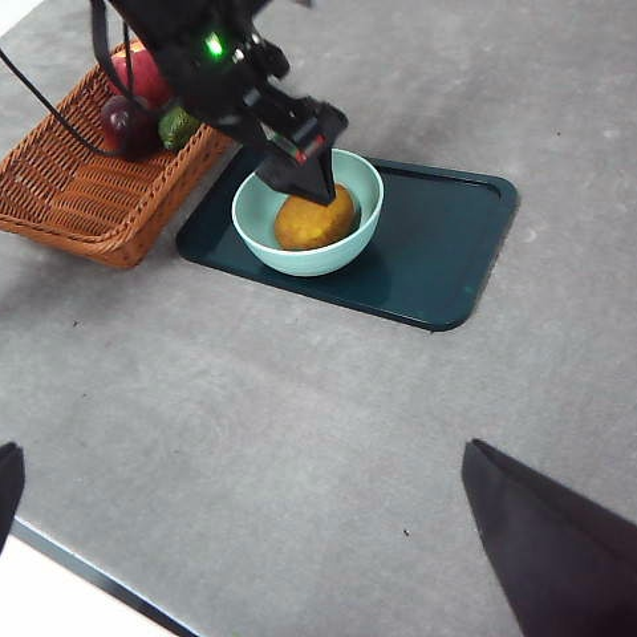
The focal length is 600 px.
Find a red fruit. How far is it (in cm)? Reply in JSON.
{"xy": [130, 133], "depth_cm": 59.4}
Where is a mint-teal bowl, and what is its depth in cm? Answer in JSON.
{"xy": [256, 205], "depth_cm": 50.5}
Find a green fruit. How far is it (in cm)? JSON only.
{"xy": [177, 125], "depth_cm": 57.9}
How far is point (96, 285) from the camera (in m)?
0.549
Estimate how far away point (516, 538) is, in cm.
10.2
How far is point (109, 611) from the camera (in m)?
0.377
